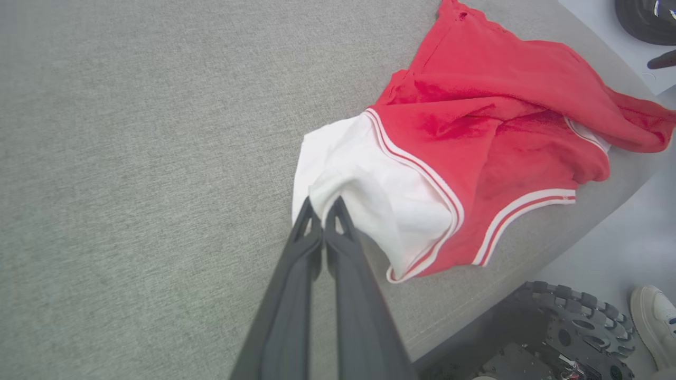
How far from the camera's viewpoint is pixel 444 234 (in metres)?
0.160

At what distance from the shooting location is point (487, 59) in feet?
0.922

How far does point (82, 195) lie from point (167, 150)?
0.058m

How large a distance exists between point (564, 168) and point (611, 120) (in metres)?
0.089

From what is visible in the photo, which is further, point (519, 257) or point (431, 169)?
point (519, 257)

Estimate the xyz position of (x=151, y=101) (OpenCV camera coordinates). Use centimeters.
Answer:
(-14.4, -6.4, 19.6)

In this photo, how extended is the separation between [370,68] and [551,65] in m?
0.221

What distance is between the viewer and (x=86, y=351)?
0.135 metres

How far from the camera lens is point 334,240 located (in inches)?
3.06

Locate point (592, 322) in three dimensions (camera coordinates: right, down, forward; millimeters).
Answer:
(415, 227, 396)

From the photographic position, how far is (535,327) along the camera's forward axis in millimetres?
408

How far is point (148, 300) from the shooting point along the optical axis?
0.492ft

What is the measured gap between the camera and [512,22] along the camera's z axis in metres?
0.360

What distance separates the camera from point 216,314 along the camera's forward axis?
15.6cm

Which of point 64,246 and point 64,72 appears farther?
point 64,72

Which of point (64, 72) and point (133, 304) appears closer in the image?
point (133, 304)

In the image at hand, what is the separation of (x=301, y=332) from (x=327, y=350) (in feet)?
0.435

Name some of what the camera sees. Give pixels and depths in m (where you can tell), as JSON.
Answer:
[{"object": "white sleeve", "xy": [358, 184]}, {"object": "cushion", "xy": [105, 159], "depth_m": 0.172}, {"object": "garment", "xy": [475, 131], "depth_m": 0.224}, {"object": "pale floor", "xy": [623, 242]}]
